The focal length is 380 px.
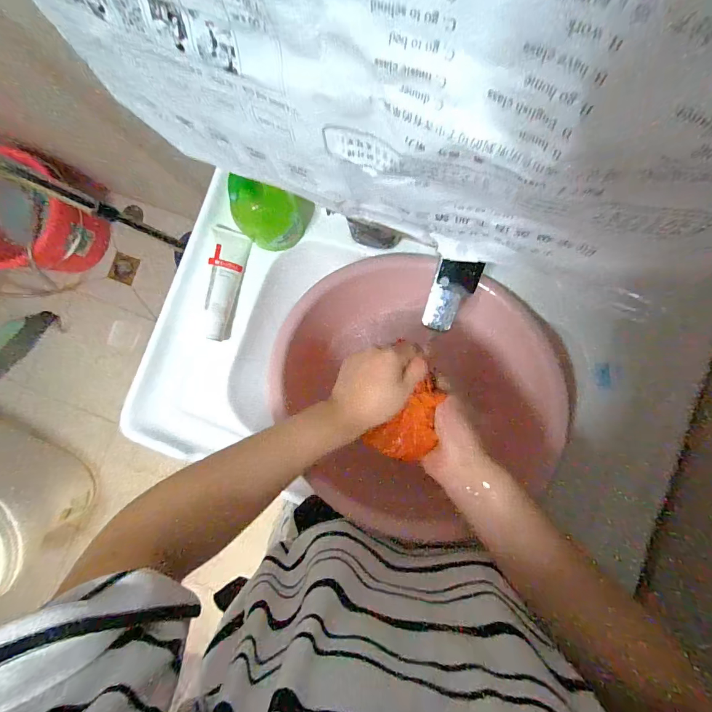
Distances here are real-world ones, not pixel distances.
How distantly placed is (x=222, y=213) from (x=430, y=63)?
0.50 m

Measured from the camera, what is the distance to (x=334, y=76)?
0.14 meters

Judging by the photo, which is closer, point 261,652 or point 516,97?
point 516,97

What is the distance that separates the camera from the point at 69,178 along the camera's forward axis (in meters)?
1.03

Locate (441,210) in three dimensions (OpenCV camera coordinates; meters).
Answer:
(0.047, -0.081, 0.208)

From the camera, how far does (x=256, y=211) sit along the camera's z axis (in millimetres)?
482

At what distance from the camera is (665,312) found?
1.600ft

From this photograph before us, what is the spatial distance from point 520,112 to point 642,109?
0.03 m

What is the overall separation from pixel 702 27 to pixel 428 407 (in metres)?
0.33

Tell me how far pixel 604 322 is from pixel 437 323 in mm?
252

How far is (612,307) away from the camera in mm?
516

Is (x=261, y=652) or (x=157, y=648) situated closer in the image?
(x=157, y=648)

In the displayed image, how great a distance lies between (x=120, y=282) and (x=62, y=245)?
0.30 metres

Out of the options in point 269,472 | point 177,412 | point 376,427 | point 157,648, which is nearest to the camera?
point 157,648

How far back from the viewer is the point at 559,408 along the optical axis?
0.46m

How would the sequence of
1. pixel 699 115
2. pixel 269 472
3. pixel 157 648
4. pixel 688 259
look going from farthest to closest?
pixel 688 259, pixel 269 472, pixel 157 648, pixel 699 115

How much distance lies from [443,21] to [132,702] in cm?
31.2

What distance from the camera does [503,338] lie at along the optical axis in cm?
53.0

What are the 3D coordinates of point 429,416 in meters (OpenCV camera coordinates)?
(0.074, 0.061, 0.391)

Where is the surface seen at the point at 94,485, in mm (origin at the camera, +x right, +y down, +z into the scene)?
(-995, 490, 1439)

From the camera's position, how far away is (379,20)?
0.12 metres

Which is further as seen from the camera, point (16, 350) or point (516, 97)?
point (16, 350)

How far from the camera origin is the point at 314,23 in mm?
129
